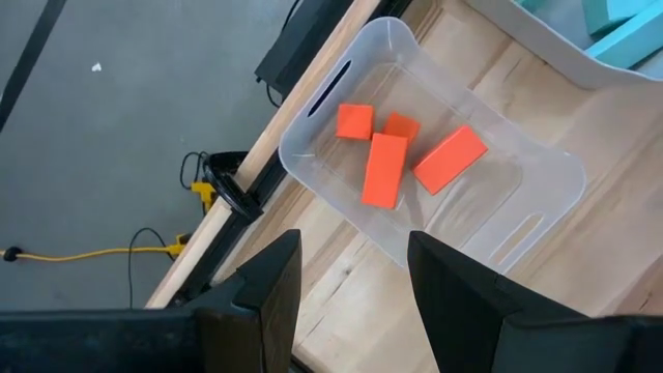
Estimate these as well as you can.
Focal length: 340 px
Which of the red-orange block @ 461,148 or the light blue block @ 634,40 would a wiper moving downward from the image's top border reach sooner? The light blue block.
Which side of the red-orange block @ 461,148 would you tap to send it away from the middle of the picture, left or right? Left.
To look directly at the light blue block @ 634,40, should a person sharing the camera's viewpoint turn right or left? Right.
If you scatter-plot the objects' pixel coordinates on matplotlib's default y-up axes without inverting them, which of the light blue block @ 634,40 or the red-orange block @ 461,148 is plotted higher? The red-orange block.
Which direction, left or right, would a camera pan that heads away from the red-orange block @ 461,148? Left.
